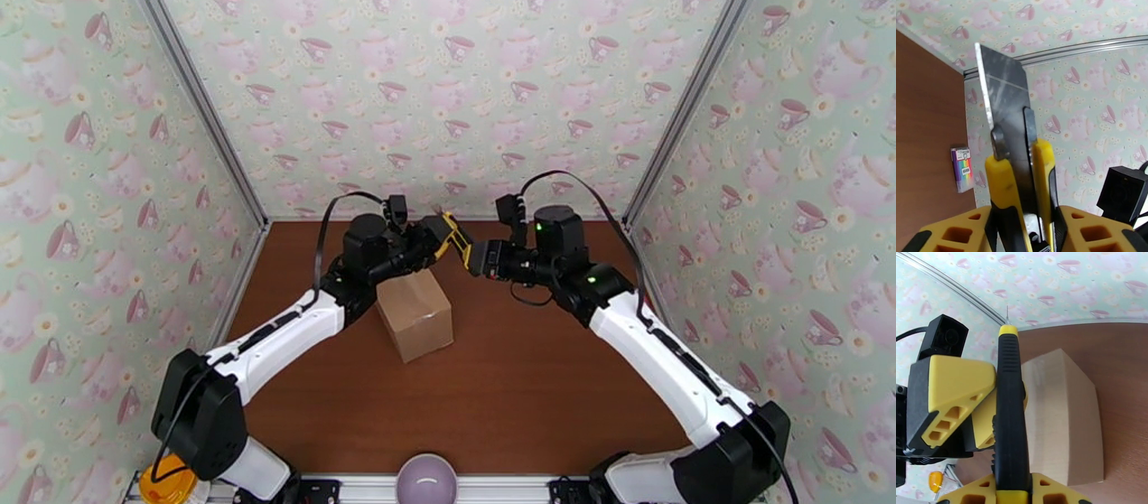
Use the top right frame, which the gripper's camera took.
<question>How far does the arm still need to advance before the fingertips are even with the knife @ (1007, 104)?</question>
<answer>1.3 centimetres.</answer>
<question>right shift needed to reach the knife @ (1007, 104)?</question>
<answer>No.</answer>
